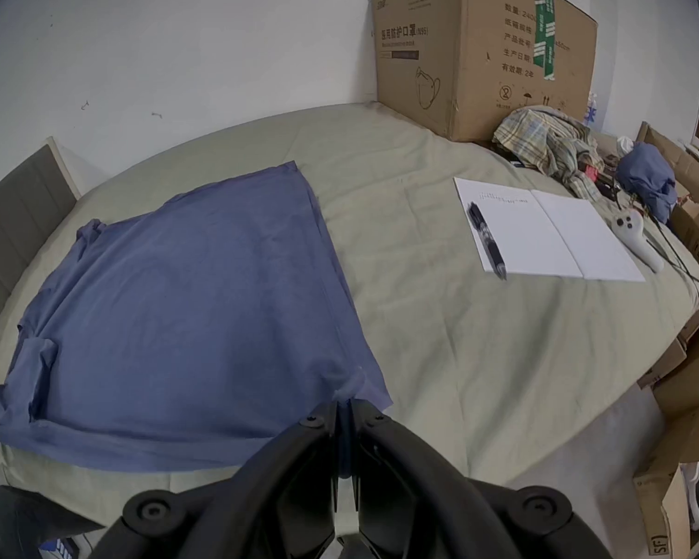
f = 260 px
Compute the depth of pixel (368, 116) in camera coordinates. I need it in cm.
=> 59 centimetres.
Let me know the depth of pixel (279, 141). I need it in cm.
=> 52 centimetres.
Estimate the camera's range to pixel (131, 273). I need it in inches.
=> 11 inches.
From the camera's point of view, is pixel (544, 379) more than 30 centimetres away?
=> Nope.
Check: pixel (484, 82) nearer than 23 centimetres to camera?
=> Nope.
